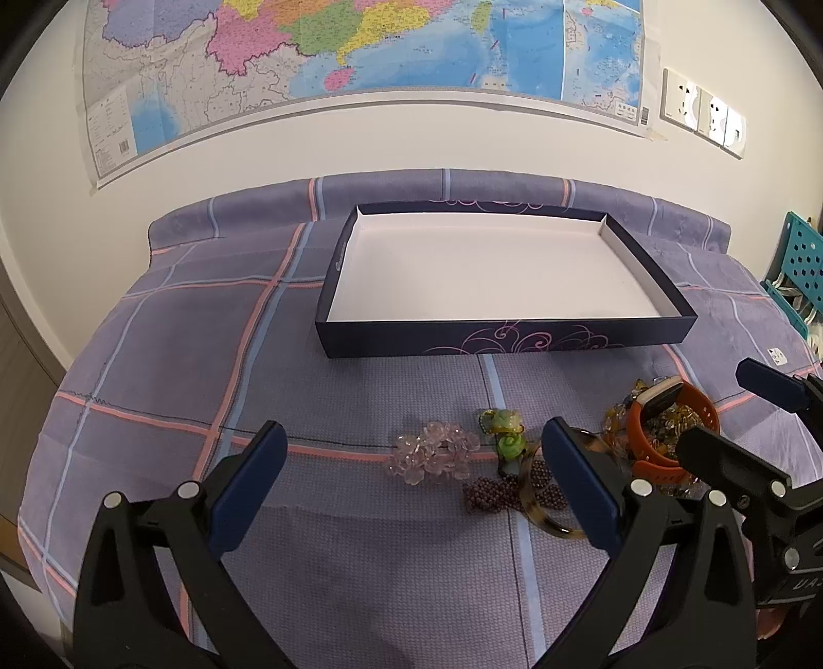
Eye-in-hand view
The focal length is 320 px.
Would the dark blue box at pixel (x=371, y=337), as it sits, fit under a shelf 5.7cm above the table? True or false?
true

